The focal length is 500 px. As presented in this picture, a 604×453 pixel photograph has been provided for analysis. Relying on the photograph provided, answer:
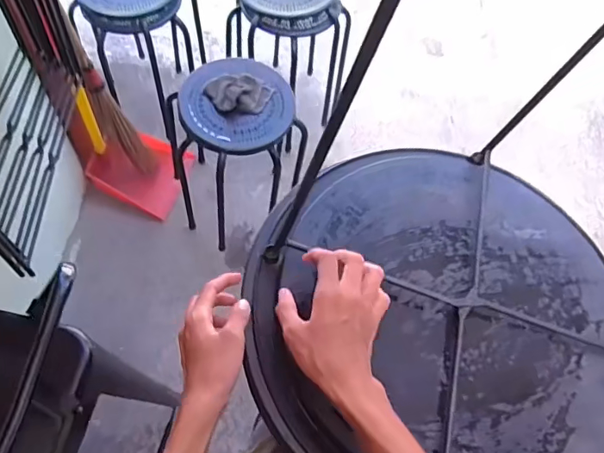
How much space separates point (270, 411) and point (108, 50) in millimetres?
1705

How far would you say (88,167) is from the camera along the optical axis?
4.988 ft

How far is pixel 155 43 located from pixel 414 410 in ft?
5.584

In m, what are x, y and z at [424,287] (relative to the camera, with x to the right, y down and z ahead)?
(0.136, 0.070, 0.574)

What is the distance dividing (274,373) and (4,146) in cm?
69.2

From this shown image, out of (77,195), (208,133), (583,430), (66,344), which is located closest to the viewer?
(583,430)

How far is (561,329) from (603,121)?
1695mm

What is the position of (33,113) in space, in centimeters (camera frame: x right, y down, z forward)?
(-51.8, -21.6, 92.6)

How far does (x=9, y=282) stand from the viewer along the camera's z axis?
1.077m

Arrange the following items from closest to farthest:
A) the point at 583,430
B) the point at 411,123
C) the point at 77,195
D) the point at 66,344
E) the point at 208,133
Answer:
1. the point at 583,430
2. the point at 66,344
3. the point at 208,133
4. the point at 77,195
5. the point at 411,123

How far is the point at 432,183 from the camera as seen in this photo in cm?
65.5

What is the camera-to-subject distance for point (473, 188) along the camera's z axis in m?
0.649

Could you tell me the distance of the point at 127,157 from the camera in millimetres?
1552

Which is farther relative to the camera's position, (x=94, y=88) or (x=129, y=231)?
(x=129, y=231)

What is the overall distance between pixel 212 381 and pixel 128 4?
125.9 centimetres

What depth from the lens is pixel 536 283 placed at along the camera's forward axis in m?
0.616

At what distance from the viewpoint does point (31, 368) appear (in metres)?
0.433

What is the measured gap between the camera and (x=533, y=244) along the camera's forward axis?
639 millimetres

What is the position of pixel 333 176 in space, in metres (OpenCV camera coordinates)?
(0.038, -0.064, 0.657)

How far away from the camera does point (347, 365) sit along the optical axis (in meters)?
0.436

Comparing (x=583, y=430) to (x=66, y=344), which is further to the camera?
(x=66, y=344)

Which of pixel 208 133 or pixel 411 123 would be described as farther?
pixel 411 123

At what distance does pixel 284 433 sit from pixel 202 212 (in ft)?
3.859
